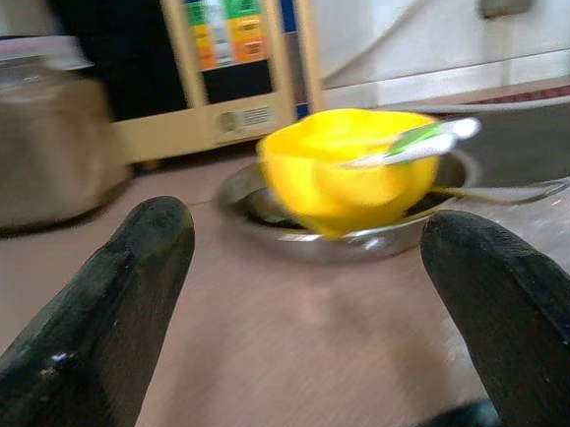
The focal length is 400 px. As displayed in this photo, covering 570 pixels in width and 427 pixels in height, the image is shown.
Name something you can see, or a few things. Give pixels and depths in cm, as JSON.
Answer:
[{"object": "round metal dish", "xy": [264, 206], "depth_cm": 27.3}]

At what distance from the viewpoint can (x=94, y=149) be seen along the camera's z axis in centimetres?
33.8

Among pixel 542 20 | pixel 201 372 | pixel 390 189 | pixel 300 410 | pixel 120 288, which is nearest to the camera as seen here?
pixel 120 288

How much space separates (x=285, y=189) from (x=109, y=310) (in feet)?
0.539

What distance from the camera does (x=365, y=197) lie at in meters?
0.189

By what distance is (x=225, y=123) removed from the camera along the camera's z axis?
400 millimetres

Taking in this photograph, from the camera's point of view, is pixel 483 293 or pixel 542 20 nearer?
pixel 483 293

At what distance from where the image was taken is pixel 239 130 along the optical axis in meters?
0.404

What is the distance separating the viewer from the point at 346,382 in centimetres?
14.9

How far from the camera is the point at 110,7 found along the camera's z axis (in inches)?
13.85

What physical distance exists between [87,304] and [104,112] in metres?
0.347

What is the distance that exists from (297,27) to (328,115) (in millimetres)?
124

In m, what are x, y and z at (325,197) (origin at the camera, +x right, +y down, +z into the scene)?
(0.021, -0.008, 0.202)

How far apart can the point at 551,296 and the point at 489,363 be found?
0.021m

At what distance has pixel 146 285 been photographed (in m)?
0.074

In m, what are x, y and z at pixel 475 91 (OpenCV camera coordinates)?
(0.273, -0.175, 0.566)

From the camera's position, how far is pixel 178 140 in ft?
1.321

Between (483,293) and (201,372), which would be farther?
(201,372)
